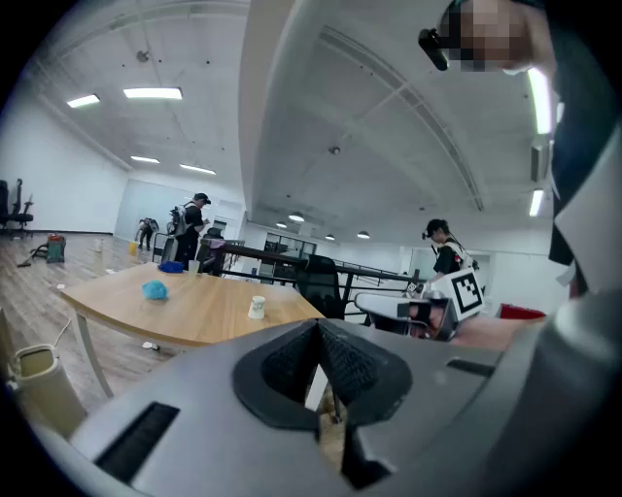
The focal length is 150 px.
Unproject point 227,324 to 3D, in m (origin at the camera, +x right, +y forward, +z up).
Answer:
(-0.345, 0.494, -0.311)

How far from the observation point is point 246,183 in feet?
8.970

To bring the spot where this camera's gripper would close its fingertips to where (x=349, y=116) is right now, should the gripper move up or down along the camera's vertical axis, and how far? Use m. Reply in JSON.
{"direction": "up", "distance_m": 2.314}

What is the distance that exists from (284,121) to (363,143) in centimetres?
164.8

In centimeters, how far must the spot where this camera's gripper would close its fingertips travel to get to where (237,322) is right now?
59.5

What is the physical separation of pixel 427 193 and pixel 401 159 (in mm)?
1589

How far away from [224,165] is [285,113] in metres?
4.002

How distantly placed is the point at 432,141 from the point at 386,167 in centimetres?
125.5

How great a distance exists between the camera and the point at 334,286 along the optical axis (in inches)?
56.71

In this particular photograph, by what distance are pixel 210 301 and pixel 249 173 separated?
2314 millimetres

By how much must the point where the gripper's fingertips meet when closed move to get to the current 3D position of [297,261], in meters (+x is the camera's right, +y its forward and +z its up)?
(-0.164, 1.245, -0.085)

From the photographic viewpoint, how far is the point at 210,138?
3.226 m

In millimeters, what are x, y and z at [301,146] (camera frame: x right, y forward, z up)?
(-296, 2987, 2328)

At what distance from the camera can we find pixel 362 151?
2802mm

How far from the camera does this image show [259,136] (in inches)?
53.19

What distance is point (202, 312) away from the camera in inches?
20.19

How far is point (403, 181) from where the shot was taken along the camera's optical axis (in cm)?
333.0

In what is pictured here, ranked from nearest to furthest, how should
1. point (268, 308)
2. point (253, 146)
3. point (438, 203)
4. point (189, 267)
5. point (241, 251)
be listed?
point (268, 308) < point (189, 267) < point (241, 251) < point (253, 146) < point (438, 203)

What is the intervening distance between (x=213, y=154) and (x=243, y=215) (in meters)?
2.545

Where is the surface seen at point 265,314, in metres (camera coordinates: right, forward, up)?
(-0.245, 0.680, -0.339)

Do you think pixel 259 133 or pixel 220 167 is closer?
pixel 259 133

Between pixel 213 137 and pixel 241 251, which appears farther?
pixel 213 137

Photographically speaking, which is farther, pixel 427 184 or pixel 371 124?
pixel 427 184

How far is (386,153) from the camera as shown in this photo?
8.717 feet

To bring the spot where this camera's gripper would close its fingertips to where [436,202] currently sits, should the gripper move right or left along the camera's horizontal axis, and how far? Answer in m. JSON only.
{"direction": "right", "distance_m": 3.770}

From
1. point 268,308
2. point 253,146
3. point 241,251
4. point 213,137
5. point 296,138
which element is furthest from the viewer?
point 213,137

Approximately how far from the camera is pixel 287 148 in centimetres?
311.0
